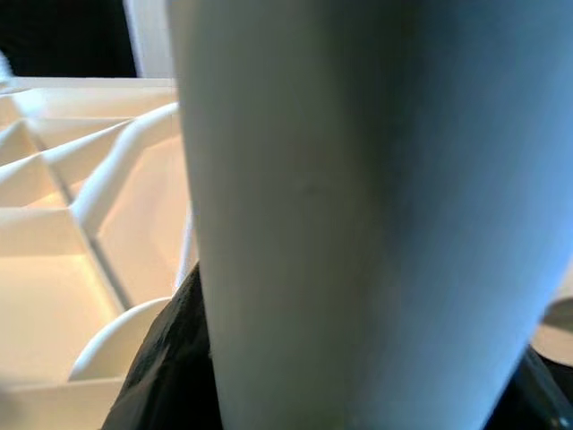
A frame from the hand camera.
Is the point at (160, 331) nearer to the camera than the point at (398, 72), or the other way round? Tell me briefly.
Pretty sure it's the point at (398, 72).

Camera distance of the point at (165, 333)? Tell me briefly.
Somewhere near 6 cm.

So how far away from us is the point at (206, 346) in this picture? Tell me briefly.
Roughly 6 cm.

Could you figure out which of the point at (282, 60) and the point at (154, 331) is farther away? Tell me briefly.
My answer is the point at (154, 331).

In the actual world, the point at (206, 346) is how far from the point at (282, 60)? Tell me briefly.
My estimate is 5 cm.

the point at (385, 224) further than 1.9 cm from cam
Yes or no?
Yes.

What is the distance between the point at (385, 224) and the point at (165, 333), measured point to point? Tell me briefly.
That's roughly 4 cm.

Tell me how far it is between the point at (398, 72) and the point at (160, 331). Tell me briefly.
6 cm

